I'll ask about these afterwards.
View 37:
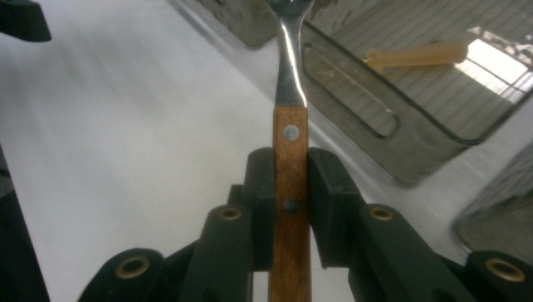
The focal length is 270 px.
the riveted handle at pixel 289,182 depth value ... 8.7 centimeters.
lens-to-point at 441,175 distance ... 20.1 centimeters.
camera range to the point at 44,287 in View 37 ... 19.1 centimeters.
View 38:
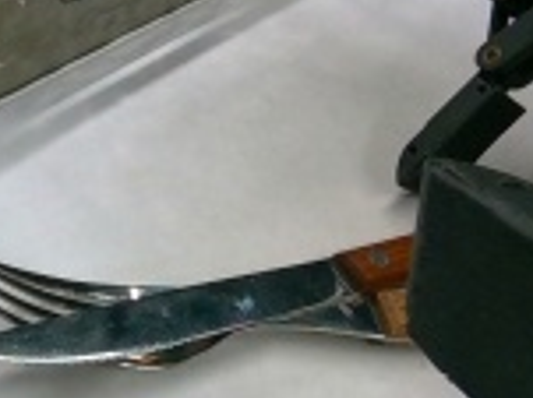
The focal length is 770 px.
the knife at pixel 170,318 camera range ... 19.2 centimeters.
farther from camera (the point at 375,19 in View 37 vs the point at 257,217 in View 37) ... The point at 375,19 in View 37.
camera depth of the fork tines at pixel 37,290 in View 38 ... 19.1 centimeters.
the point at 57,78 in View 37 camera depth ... 27.2 centimeters.
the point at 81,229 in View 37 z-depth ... 20.4 centimeters.
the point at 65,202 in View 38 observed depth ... 21.7 centimeters.
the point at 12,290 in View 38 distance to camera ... 19.0 centimeters.
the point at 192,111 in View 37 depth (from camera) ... 24.3 centimeters.
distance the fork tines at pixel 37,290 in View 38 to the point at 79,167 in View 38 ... 5.0 centimeters.
